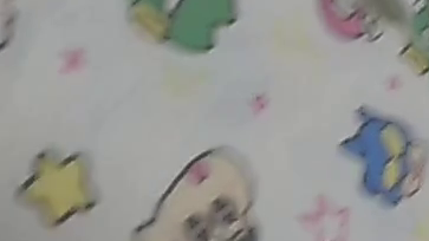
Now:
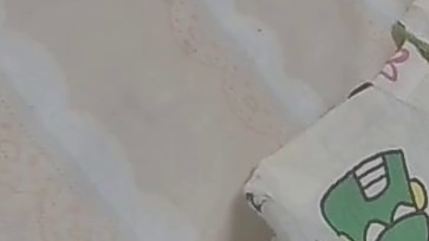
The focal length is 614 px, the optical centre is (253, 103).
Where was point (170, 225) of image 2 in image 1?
out of view
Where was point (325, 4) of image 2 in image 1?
out of view
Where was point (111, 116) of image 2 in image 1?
out of view
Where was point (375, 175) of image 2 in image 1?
out of view
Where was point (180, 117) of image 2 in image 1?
out of view
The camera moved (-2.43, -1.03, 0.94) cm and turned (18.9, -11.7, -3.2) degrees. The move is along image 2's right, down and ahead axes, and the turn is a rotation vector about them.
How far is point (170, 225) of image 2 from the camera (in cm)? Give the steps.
Same point in image 1: out of view, so can't triangulate
Depth by eye ≈ 16.9 cm
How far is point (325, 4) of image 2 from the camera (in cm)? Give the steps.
Same point in image 1: out of view, so can't triangulate
Depth by eye ≈ 24.7 cm
